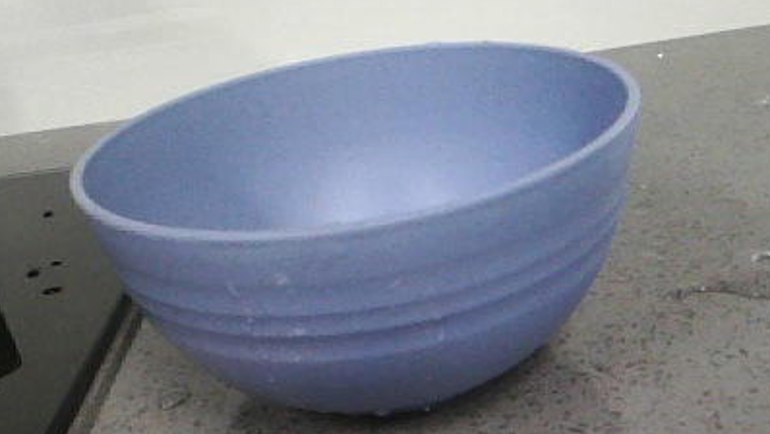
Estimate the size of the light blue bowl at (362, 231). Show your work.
Actual size ≈ 12.2 cm
Edges: (117, 270), (624, 197)
Size in pixels = √((624 − 117)² + (270 − 197)²) = 512 px
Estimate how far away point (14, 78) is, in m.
0.550
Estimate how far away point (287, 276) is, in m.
0.198
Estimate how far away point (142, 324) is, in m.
0.331
